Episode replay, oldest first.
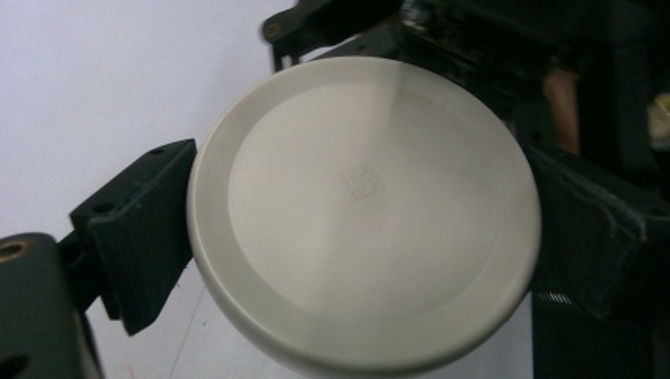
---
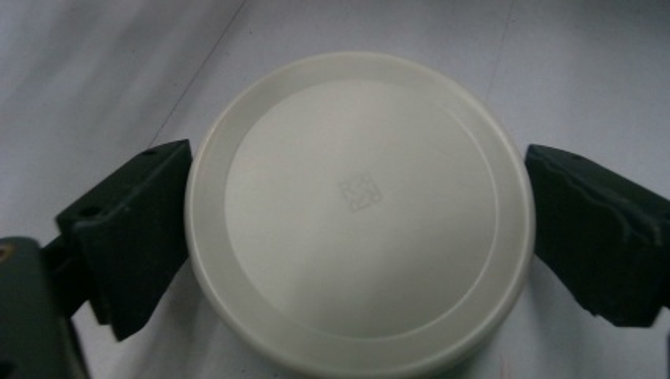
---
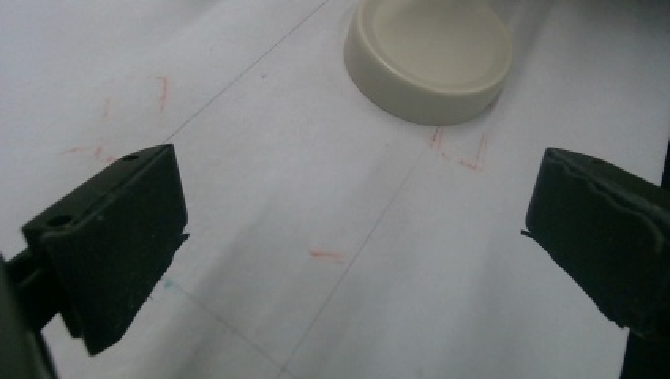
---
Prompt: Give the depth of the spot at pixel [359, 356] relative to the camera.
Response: The spot at pixel [359, 356] sits 0.12 m from the camera.

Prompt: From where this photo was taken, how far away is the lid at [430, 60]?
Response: The picture puts the lid at [430, 60] at a depth of 0.16 m.

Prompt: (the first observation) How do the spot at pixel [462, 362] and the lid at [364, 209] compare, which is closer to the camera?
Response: Measured from the camera, the closer of the spot at pixel [462, 362] and the lid at [364, 209] is the lid at [364, 209].

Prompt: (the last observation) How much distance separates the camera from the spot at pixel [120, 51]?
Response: The estimated depth of the spot at pixel [120, 51] from the camera is 0.16 m.

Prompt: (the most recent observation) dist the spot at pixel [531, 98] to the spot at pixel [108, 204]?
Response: Between the spot at pixel [531, 98] and the spot at pixel [108, 204], the distance is 0.20 m.

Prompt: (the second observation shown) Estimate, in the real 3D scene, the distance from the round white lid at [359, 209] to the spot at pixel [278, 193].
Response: A string stretched from the round white lid at [359, 209] to the spot at pixel [278, 193] would measure 0.02 m.

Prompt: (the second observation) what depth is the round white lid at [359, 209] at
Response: The round white lid at [359, 209] is at a depth of 0.08 m.

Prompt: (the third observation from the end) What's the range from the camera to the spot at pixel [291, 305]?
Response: Seen from the camera, the spot at pixel [291, 305] lies at a depth of 0.07 m.

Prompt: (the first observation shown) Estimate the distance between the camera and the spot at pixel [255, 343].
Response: From where the picture was taken, the spot at pixel [255, 343] is about 0.07 m away.

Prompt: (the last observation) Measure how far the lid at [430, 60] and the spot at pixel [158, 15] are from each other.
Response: Measured point to point, the lid at [430, 60] and the spot at pixel [158, 15] are 0.14 m apart.

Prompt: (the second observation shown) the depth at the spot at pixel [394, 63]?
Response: The spot at pixel [394, 63] appears at a camera distance of 0.09 m.

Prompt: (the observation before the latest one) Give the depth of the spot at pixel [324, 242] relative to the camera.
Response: The depth at the spot at pixel [324, 242] is 0.07 m.

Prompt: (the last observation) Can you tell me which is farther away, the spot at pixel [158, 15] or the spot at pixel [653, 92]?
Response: Of the spot at pixel [158, 15] and the spot at pixel [653, 92], the one sitting further away is the spot at pixel [653, 92].

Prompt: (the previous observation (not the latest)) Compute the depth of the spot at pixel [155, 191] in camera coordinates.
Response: By my estimate, the spot at pixel [155, 191] is 0.07 m from the camera.

